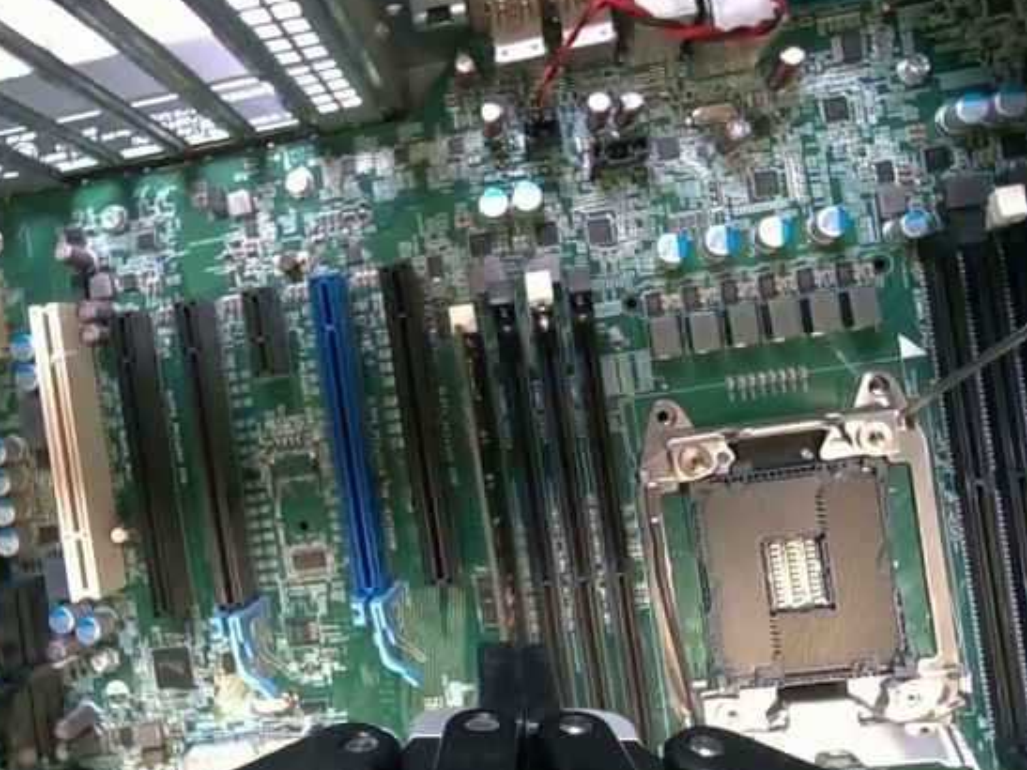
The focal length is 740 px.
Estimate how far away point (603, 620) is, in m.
0.21
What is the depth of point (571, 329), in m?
0.20
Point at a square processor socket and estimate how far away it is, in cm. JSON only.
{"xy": [795, 538], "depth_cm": 20.1}
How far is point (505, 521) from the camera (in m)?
0.21
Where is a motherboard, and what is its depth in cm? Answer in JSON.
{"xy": [355, 406], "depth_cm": 20.7}
